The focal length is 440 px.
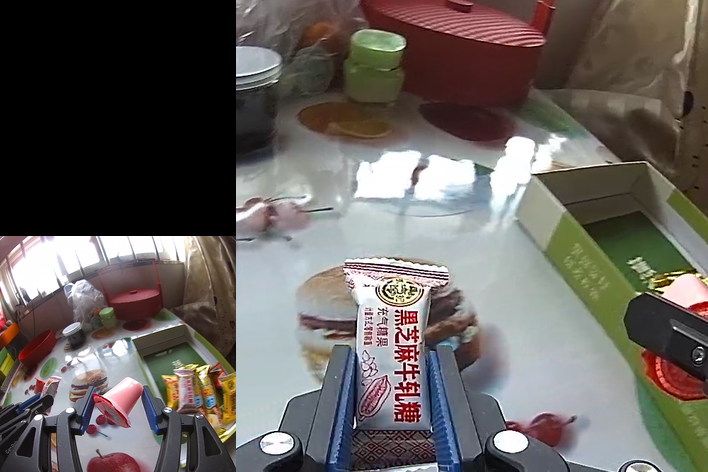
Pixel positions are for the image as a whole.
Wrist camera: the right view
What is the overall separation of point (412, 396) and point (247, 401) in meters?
0.10

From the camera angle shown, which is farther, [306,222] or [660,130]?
[660,130]

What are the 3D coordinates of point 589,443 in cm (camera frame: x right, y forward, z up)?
(6.3, 19.5, -10.2)

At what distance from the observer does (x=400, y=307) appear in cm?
12.4

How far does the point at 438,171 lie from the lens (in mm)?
328

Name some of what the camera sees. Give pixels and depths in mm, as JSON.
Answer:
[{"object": "white candy packet", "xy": [396, 334], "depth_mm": 118}, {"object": "red lidded basket", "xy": [462, 35], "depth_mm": 391}, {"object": "small green jar", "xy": [377, 63], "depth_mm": 350}]

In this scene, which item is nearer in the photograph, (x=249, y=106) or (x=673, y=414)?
(x=673, y=414)

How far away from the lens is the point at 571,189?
32.5 centimetres

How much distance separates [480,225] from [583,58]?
56.8 centimetres

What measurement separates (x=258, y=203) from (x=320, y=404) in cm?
20.1

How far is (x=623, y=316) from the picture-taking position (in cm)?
23.8

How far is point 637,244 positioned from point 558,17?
53.0 centimetres

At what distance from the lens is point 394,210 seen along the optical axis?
281 mm

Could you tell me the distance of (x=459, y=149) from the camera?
0.36 metres

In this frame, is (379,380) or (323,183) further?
(323,183)

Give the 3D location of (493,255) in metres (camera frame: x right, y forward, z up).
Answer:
(0.014, 0.275, -0.012)

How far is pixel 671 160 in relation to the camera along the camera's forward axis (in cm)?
65.1

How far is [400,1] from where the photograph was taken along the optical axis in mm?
434
